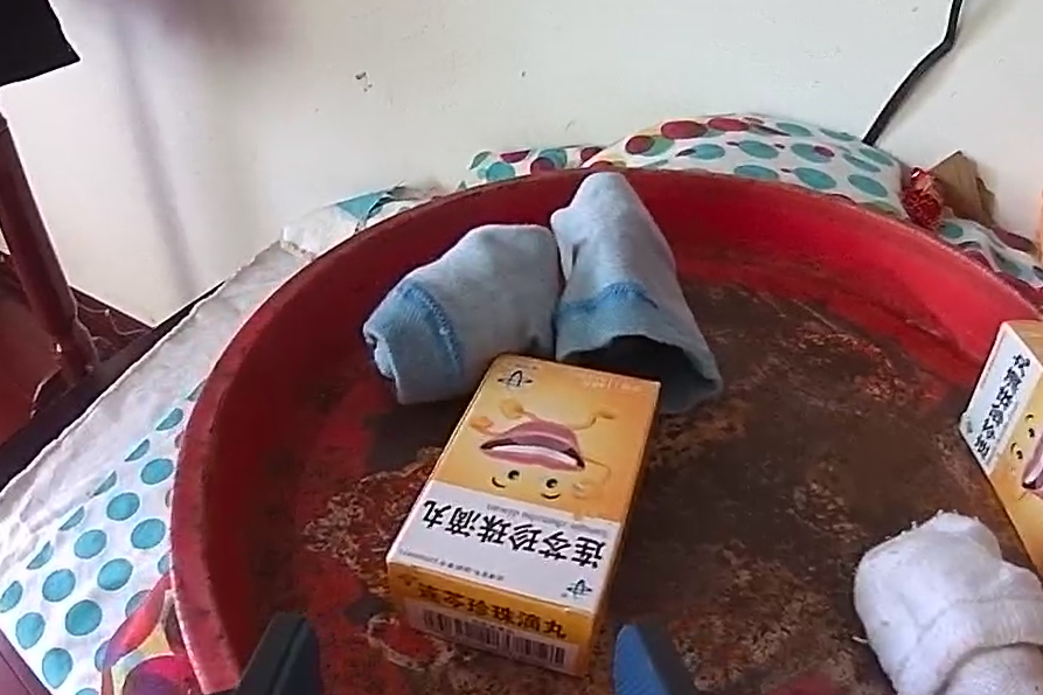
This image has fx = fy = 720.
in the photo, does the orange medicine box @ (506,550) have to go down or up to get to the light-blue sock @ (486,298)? Up
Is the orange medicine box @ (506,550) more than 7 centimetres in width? No
